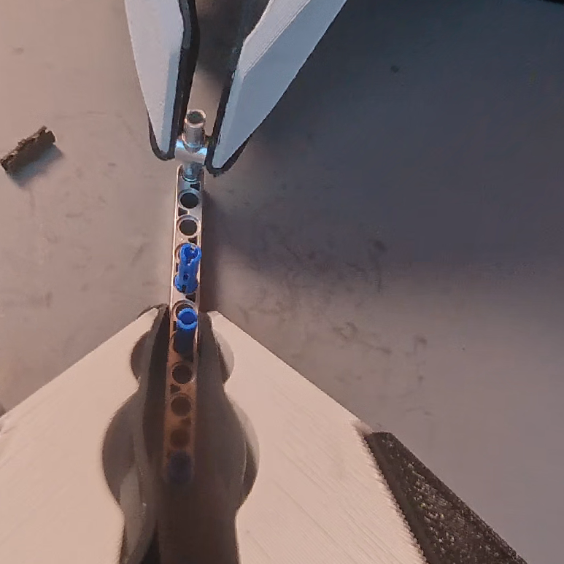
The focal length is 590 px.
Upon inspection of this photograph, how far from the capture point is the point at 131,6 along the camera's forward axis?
143mm

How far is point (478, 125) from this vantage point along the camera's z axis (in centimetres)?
21.6

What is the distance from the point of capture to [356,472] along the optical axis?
0.088 metres

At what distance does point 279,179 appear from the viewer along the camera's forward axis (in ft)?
0.599

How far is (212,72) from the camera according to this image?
0.190 meters

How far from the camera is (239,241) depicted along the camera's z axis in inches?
6.68

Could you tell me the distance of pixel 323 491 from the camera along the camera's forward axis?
83 mm

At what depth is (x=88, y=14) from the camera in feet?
0.601

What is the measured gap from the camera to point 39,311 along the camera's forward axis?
0.466 ft
